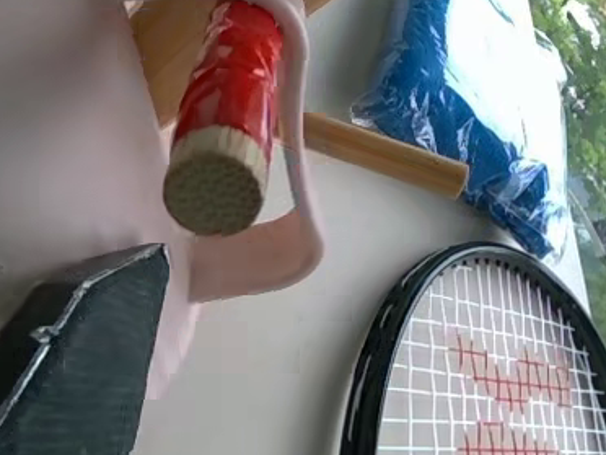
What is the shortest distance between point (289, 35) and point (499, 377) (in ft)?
0.94

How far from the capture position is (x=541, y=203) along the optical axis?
35.4 centimetres

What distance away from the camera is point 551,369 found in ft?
1.19

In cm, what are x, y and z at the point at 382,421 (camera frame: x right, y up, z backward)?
(3.0, -7.4, -24.7)

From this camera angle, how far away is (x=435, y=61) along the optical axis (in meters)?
0.32

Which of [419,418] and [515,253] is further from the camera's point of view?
[515,253]

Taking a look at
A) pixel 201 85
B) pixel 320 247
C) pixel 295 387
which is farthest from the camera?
pixel 295 387

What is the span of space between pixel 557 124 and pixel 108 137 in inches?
14.28

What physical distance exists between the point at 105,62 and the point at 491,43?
12.84 inches

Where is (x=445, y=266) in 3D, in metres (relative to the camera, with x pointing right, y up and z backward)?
(0.073, -0.020, -0.324)

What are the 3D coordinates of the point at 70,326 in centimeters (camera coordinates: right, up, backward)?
(-2.6, -1.1, -7.3)

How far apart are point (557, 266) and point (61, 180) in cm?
36.6

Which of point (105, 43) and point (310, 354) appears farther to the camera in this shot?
point (310, 354)

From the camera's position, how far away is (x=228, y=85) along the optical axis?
0.229 feet

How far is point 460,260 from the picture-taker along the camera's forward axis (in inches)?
13.20

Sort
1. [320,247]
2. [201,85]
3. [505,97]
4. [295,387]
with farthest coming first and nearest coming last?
[505,97] → [295,387] → [320,247] → [201,85]

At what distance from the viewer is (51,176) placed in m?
0.08

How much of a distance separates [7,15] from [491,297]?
1.041 feet

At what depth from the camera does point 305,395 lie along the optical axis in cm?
25.7

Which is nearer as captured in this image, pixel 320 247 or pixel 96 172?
pixel 96 172

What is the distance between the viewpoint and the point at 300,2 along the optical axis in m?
0.09

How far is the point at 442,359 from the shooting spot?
30.7cm
